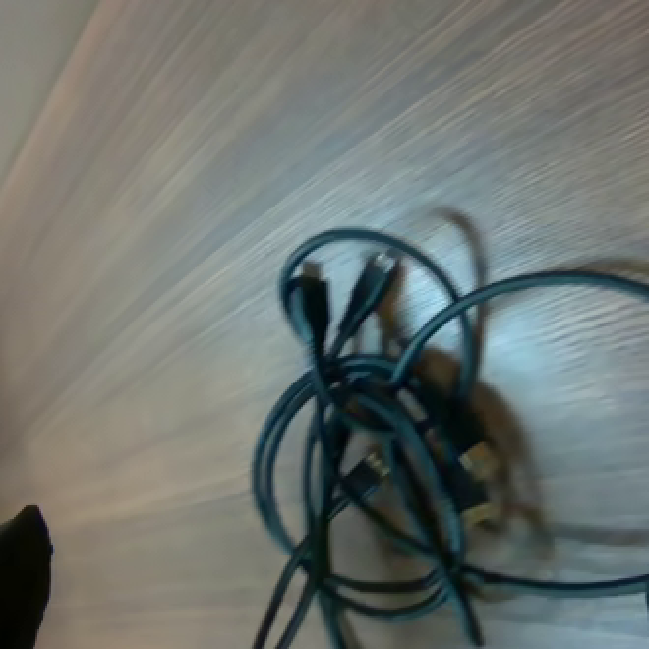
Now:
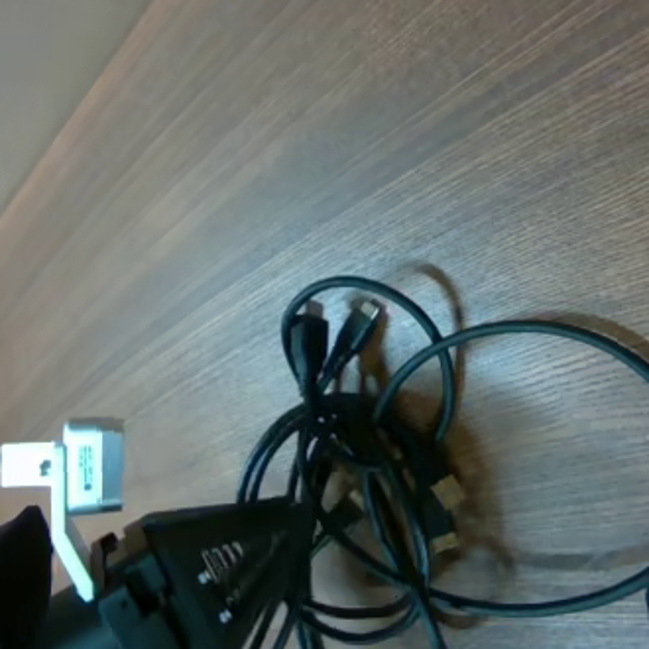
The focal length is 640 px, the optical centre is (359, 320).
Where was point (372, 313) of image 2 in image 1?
[387, 265]
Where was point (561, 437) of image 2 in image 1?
[590, 398]
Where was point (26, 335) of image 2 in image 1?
[44, 289]
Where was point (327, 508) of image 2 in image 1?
[345, 471]
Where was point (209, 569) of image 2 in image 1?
moved
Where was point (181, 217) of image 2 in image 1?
[184, 162]
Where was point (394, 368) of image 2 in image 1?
[415, 327]
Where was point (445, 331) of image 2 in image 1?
[464, 285]
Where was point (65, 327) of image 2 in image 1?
[80, 281]
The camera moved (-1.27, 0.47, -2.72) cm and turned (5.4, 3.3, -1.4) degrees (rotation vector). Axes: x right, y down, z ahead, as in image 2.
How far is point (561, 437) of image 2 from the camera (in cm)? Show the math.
Match in image 1: (590, 398)
Lens distortion: small
With the camera's turn undone = (590, 398) rotated by (-5.4, -3.3, 1.4) degrees = (550, 463)
Parallax in y = 463 - 437 = 26 px
Pixels from centre = 463 - 320 = 143 px
Depth = (focal length × move down - pixels from centre × move ahead) / parallax = (640 × 0.47 - 143 × (-2.72)) / 26 = (300.8 - (-388.96)) / 26 = 689.76 / 26 = 26.5 cm
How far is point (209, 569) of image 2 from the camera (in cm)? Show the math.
Match in image 1: it moved, so can't triangulate
Depth by eye ≈ 27.9 cm
